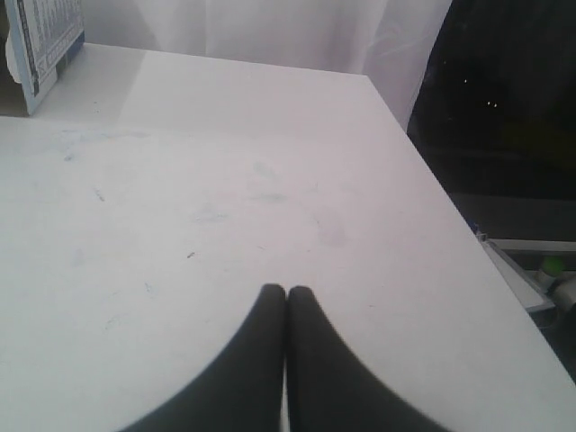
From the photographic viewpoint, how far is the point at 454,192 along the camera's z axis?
2095 mm

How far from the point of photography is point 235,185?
44.1 cm

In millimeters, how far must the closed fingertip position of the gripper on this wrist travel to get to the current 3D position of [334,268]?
252

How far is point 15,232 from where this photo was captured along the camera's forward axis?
34.6 centimetres

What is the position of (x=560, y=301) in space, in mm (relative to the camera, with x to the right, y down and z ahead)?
(944, 361, 1548)

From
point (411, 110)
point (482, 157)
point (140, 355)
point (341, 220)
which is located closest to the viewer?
point (140, 355)

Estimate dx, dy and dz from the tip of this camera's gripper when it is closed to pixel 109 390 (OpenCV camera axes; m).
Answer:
(-0.102, 0.079, 0.139)

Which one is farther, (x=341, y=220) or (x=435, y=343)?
(x=341, y=220)

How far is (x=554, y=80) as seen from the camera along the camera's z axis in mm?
2229

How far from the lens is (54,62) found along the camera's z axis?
53.2cm

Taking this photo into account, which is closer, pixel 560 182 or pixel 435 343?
pixel 435 343

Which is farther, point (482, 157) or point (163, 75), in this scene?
point (482, 157)

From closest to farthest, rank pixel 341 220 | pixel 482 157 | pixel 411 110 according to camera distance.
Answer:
1. pixel 341 220
2. pixel 411 110
3. pixel 482 157

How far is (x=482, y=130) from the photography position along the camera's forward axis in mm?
2445

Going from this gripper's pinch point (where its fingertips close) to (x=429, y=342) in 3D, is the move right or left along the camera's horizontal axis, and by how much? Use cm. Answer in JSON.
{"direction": "right", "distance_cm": 10.3}

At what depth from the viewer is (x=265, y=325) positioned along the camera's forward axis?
9.1 centimetres

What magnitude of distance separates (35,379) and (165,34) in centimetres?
59.9

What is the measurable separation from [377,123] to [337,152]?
113 millimetres

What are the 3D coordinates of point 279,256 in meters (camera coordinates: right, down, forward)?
(-0.006, 0.049, 0.368)

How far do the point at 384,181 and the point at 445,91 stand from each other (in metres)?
2.206

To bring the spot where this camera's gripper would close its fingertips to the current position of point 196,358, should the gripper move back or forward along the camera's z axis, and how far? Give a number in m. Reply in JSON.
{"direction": "forward", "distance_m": 0.163}

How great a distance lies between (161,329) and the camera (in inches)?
11.65

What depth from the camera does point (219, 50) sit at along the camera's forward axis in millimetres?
750

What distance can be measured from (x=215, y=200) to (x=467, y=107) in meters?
2.358

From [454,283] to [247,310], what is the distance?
17.9 centimetres

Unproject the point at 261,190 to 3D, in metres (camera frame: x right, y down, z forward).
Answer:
(-0.025, -0.007, 0.442)
